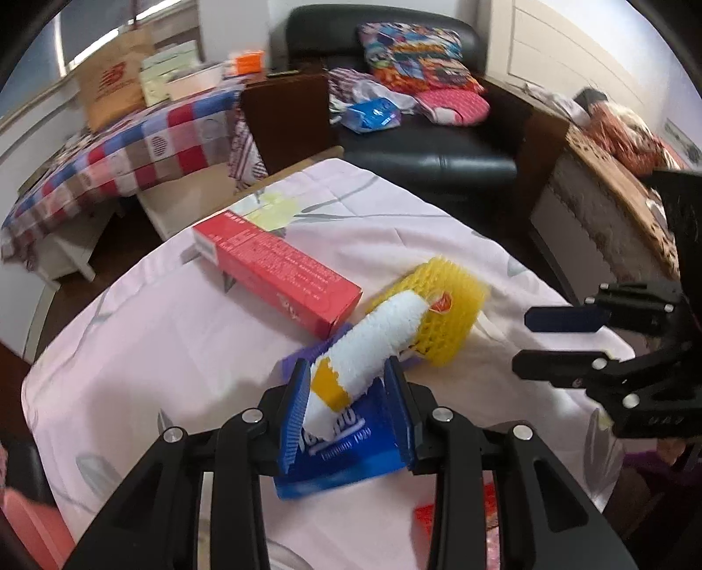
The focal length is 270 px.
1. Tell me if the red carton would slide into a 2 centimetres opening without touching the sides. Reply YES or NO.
NO
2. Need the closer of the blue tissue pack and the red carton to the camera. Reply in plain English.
Of the blue tissue pack and the red carton, the camera is closer to the blue tissue pack.
